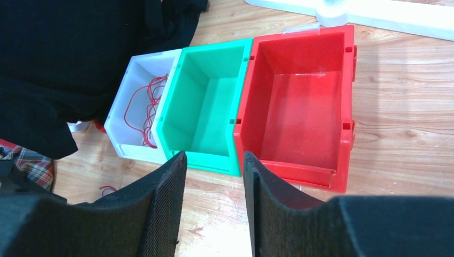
Along the tool axis, the green plastic bin @ (197, 120) sits beyond the tool tip by 18.3 centimetres.
The approach-axis offset between the TCP and the black garment @ (71, 41) is 25.4 centimetres.
To bring the tool in line with the black garment @ (71, 41), nudge it left.
Seen from the wrist camera, the green plastic bin @ (197, 120) is offset from the fingertips by 4.1 centimetres left.
